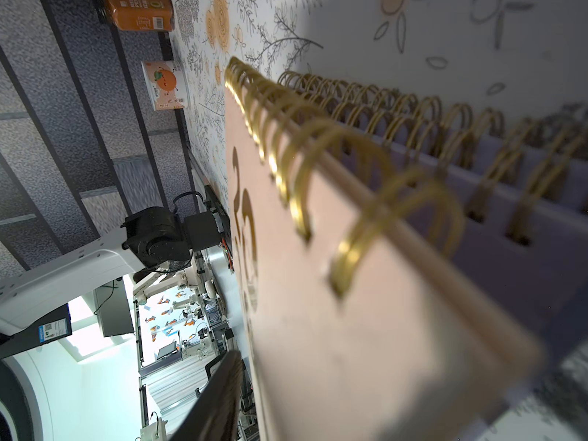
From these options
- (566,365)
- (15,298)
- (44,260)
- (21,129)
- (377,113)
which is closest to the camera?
(566,365)

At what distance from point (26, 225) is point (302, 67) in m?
0.768

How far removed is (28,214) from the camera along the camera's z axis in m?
0.548

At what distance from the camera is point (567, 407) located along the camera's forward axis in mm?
72

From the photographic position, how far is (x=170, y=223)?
39.2 cm

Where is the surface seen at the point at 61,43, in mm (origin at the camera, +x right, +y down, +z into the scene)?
(-435, -307, 444)

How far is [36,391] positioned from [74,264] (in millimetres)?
4320

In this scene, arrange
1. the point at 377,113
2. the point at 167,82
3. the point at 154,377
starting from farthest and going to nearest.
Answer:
the point at 154,377, the point at 167,82, the point at 377,113

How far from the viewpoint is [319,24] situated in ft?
0.388

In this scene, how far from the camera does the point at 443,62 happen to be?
0.254 feet

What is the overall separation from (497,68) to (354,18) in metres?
0.058

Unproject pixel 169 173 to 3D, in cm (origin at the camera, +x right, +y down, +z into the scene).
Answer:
(-34.6, -12.1, 66.9)

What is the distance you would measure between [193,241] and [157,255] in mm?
59

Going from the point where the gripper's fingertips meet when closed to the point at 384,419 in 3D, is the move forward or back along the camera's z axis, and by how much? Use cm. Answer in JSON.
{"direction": "back", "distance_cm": 3.4}

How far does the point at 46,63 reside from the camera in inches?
17.54

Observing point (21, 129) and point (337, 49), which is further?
point (21, 129)

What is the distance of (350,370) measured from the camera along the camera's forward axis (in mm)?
70

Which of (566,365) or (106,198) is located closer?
(566,365)

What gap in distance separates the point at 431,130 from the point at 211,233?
0.397 meters

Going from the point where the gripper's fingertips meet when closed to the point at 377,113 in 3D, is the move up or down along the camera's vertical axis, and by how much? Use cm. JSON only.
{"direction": "up", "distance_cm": 9.0}

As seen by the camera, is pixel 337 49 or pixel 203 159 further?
pixel 203 159

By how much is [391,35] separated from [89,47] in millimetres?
628

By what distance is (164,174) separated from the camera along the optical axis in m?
0.663

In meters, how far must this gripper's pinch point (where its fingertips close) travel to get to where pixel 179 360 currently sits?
3.611

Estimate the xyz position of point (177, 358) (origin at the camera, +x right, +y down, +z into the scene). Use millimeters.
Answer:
(-1467, 1613, 3024)

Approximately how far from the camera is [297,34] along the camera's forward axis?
0.134 m

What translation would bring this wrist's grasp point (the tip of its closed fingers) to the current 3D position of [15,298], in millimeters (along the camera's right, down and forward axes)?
(-367, 46, 216)
